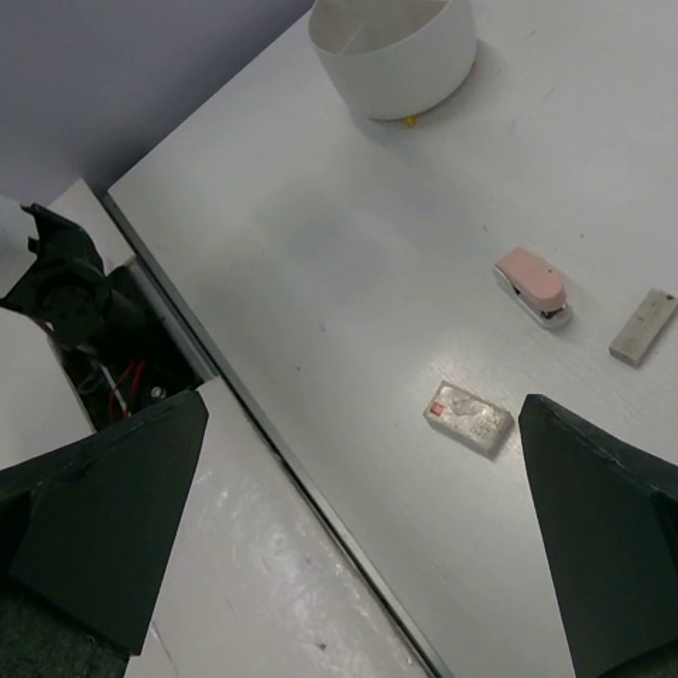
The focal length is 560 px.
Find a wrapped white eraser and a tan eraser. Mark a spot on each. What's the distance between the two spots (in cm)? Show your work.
Wrapped white eraser: pixel (466, 418), depth ≈ 38.1 cm
Tan eraser: pixel (643, 326), depth ≈ 37.0 cm
Difference across the image ≈ 13.3 cm
Depth difference = 38.1 − 37.0 = 1.1 cm
Distance = √(difference across the image² + depth difference²) = √(13.3² + 1.1²) = 13.3 cm
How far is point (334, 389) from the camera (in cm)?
44.6
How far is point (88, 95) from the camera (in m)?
0.65
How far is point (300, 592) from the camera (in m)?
0.38
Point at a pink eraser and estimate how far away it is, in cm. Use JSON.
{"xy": [531, 284], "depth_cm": 38.4}
